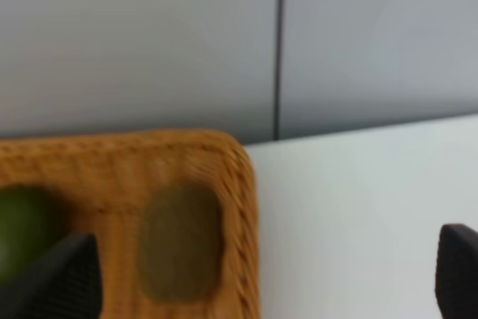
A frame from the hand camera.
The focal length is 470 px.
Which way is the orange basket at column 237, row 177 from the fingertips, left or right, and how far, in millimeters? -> left: 13 mm
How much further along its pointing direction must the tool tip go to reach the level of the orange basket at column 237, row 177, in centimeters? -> ~17.8 cm
